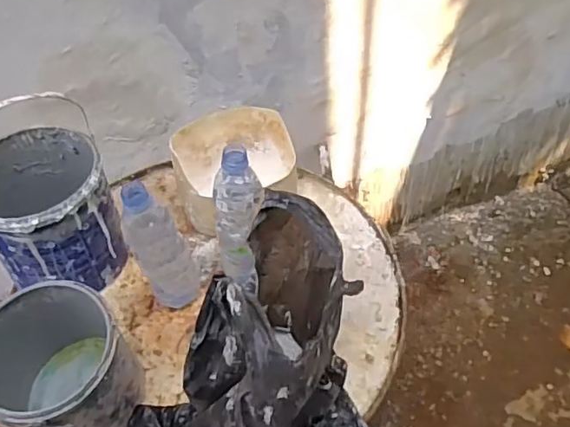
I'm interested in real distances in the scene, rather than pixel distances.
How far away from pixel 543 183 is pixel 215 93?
1567 millimetres

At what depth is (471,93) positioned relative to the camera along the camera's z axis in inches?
67.39

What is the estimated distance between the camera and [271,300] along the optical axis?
0.734 metres

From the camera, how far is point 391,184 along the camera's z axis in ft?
6.122

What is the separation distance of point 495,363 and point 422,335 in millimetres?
233

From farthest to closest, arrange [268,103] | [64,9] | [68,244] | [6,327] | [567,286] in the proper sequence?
[567,286], [268,103], [64,9], [68,244], [6,327]

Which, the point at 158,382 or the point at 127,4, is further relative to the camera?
the point at 127,4

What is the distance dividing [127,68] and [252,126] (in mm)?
411

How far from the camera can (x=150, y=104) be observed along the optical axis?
1.284 meters

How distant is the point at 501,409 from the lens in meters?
1.669

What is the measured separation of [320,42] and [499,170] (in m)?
1.083

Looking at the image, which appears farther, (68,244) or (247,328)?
(68,244)

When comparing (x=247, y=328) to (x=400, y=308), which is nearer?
(x=247, y=328)

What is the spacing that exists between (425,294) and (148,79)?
3.973 feet

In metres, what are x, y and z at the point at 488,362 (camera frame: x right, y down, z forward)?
(0.637, 0.468, 1.764)

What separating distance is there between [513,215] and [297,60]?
1.256 meters

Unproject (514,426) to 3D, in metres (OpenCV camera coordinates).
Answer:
(0.663, 0.617, 1.631)

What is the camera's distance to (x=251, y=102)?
1.376 metres

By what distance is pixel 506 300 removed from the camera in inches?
76.24

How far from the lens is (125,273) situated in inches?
33.84

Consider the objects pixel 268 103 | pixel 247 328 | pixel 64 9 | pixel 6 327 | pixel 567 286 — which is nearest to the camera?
pixel 247 328

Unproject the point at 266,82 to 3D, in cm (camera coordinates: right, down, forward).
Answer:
(-4.5, -32.3, 136.0)

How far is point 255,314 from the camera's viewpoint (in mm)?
466
